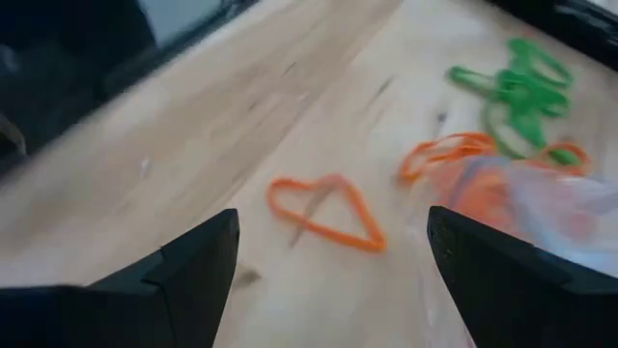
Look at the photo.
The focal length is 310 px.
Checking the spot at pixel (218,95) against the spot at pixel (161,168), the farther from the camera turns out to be the spot at pixel (218,95).
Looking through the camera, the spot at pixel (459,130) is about twenty-four centimetres away.
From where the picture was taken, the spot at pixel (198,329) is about seven centimetres away.
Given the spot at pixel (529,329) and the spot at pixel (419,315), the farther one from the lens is the spot at pixel (419,315).
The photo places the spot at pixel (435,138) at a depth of twenty-three centimetres.
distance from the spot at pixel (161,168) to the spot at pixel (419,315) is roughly sixteen centimetres
